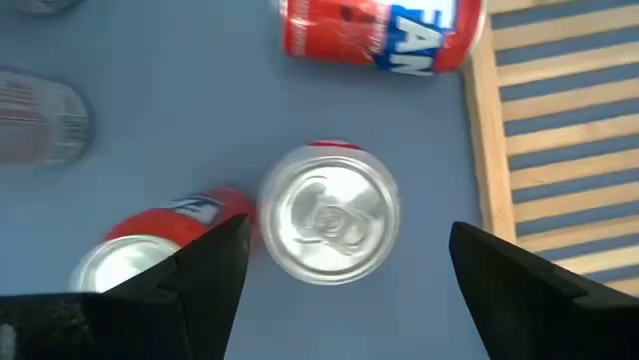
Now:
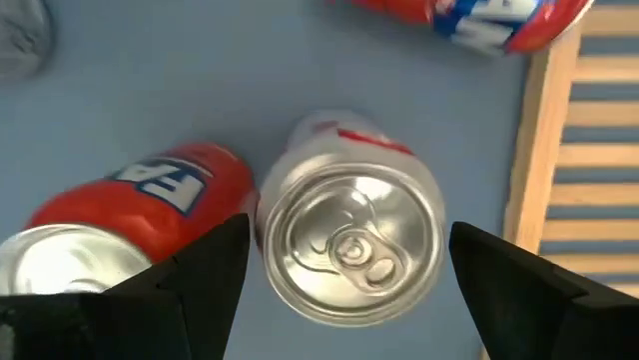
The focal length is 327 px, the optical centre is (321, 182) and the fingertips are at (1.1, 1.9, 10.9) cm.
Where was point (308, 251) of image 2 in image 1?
[298, 228]
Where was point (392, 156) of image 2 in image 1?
[347, 151]
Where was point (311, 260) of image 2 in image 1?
[301, 235]
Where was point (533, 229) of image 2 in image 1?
[503, 212]
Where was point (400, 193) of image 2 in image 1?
[359, 177]
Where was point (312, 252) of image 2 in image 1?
[301, 229]
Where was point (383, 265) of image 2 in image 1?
[356, 230]
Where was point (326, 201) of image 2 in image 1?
[305, 190]
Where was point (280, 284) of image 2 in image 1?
[283, 258]
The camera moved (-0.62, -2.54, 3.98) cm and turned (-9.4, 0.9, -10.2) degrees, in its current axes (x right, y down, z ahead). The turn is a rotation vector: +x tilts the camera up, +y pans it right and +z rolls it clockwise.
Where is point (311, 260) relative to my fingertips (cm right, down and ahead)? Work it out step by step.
Match in image 1: (301, 235)
Lens distortion: small
Without the rotation = (301, 235) rotated by (9.4, -0.9, 10.2) degrees = (292, 176)
Shift in y = 176 - 260 = -84 px
Pixels from centre = 176 - 182 = -6 px
Depth = (focal length * move down - pixels from centre * move ahead) / shift = (327 * (-2.54) - (-6) * 3.98) / (-84) = (-830.58 - (-23.88)) / (-84) = -806.7 / (-84) = 9.6 cm
Right of the camera = (x - centre x) * depth / focal length = (311 - 321) * 9.6 / 327 = -0.3 cm
Down from the camera = (y - centre y) * depth / focal length = (260 - 182) * 9.6 / 327 = 2.3 cm
From the fingertips = (right, down, depth) - fingertips = (-0.3, 2.3, 9.6) - (1.1, 1.9, 10.9) = (-1.4, 0.4, -1.3) cm
If I closed now, would that point be between the fingertips? yes
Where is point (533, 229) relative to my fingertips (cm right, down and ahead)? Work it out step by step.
Match in image 1: (503, 212)
Lens distortion: small
Without the rotation = (503, 212) rotated by (9.4, -0.9, 10.2) degrees = (491, 189)
Shift in x = 491 - 533 = -42 px
Pixels from centre = 491 - 321 = 170 px
Depth = (focal length * move right - pixels from centre * move ahead) / shift = (327 * (-0.62) - 170 * 3.98) / (-42) = (-202.74 - 676.6) / (-42) = -879.34 / (-42) = 20.9 cm
Right of the camera: about 13.7 cm
Down from the camera: about 3.1 cm
From the fingertips = (right, down, depth) - fingertips = (13.7, 3.1, 20.9) - (1.1, 1.9, 10.9) = (12.6, 1.2, 10.0) cm
If I closed now, would that point be between the fingertips? no
